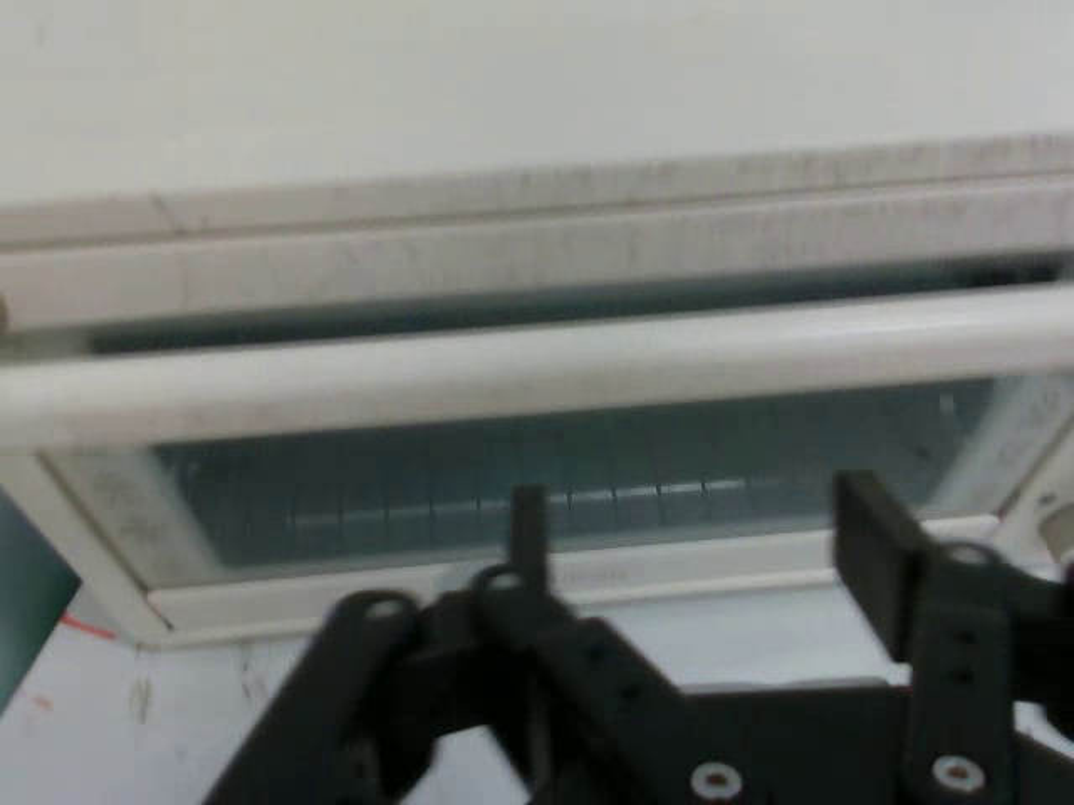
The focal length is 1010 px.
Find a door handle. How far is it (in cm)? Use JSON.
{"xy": [537, 374], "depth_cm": 27.7}
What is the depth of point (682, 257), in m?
0.30
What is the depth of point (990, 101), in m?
0.29
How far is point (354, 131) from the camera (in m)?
0.28
